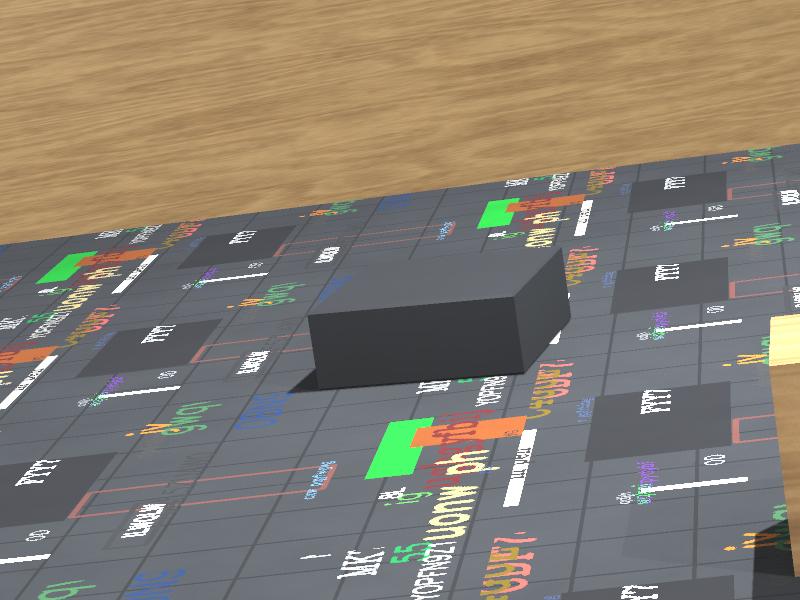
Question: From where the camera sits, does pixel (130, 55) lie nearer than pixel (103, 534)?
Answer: no

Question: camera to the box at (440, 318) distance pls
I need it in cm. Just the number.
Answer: 86.3

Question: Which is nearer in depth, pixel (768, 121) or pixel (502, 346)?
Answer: pixel (502, 346)

